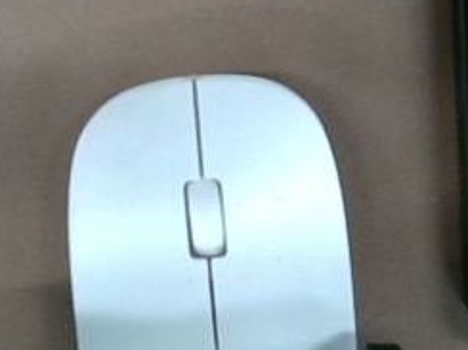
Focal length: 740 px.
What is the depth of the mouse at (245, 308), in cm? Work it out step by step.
Actual span ≈ 5.4 cm
Endpoints: (75, 322), (351, 300)
Apparent span = √((351 - 75)² + (322 - 300)²) = 277 px
Distance = focal length · actual span / apparent span = 740 · 5.4 / 277 = 14.4 cm
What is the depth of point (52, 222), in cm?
16.8
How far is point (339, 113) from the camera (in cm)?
16.2
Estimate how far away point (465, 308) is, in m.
0.169
